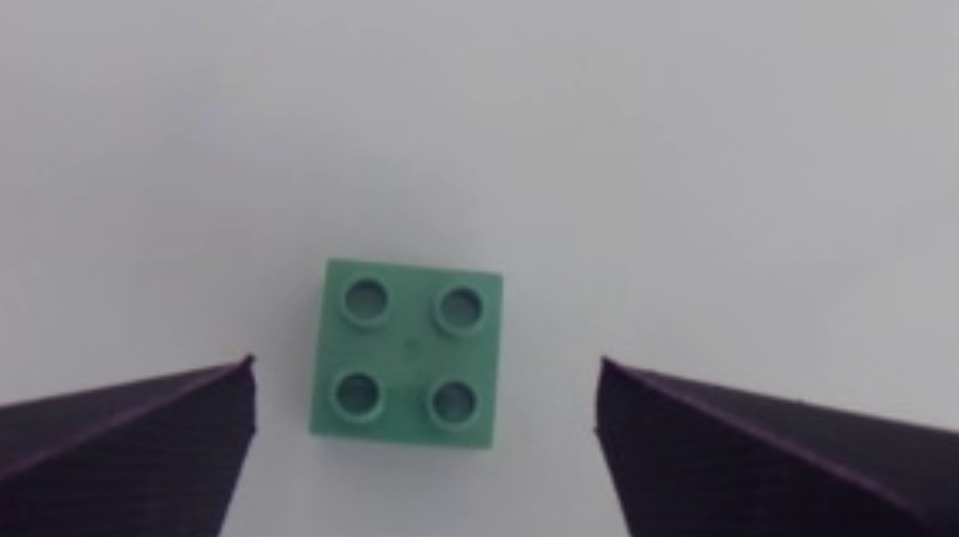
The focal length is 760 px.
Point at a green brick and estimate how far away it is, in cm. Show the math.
Location: (410, 357)
Edge pixels: (315, 347), (499, 362)
Span in pixels = sqrt((499 - 315)**2 + (362 - 347)**2) = 185 px
Real span ~ 3.2 cm
Depth = focal length * real span / span in pixels = 760 * 3.2 / 185 = 13.1 cm
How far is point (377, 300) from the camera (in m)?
0.13
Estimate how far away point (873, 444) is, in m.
0.06
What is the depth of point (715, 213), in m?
0.16
